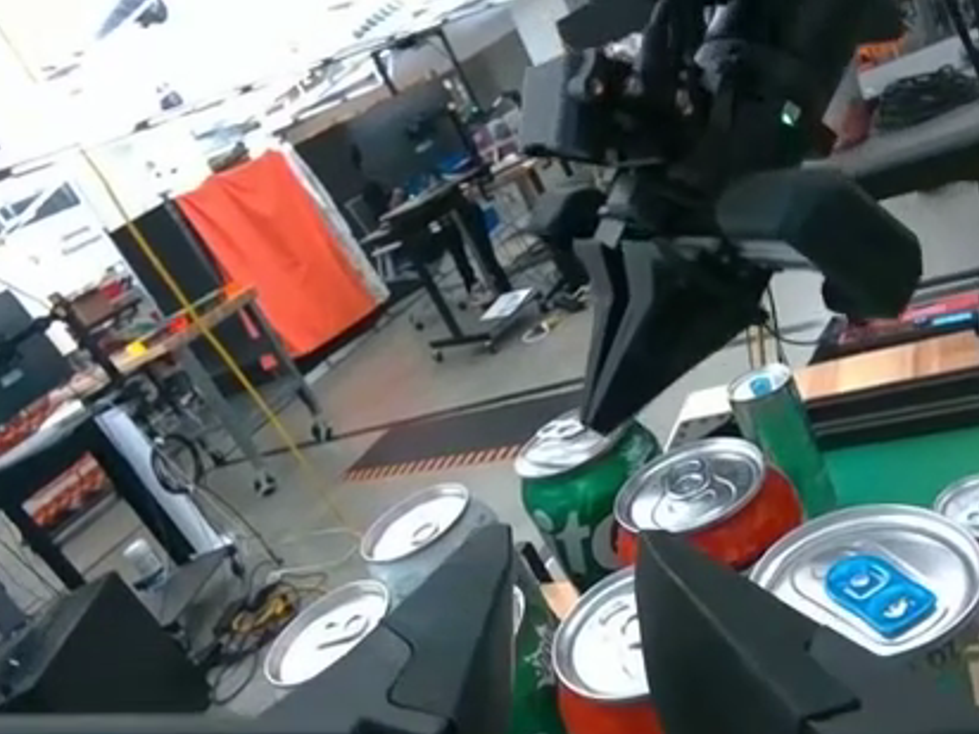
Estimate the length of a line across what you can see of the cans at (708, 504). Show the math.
Real size ≈ 6.1 cm
Endpoints: (616, 504), (801, 504)
Apparent size = 801 - 616 = 185 px
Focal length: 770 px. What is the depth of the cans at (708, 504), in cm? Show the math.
Distance = focal length * real size / apparent size = 770 * 6.1 / 185 = 25.4 cm
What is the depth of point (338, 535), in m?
3.247
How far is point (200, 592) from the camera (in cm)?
328.0
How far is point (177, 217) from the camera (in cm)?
452.5
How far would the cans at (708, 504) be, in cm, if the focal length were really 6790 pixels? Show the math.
Distance = focal length * real size / apparent size = 6790 * 6.1 / 185 = 223.9 cm
